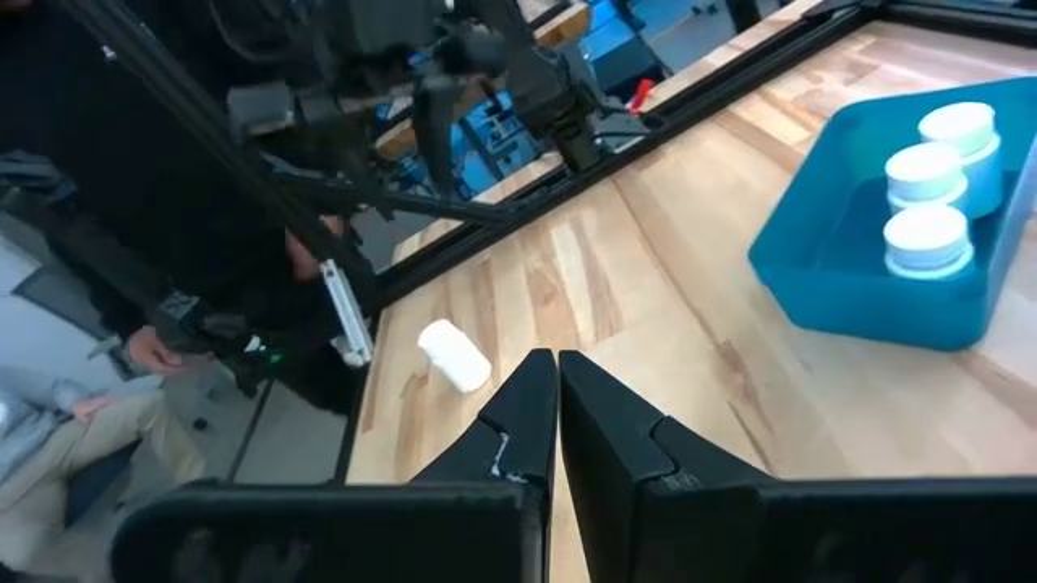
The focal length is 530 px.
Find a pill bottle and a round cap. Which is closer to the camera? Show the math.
Pill bottle: pixel (930, 251), depth ≈ 27.8 cm
Round cap: pixel (956, 123), depth ≈ 32.9 cm
Depths: 27.8 < 32.9
Answer: pill bottle
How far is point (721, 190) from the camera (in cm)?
53.8
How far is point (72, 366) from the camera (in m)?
2.63
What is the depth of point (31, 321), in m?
2.55
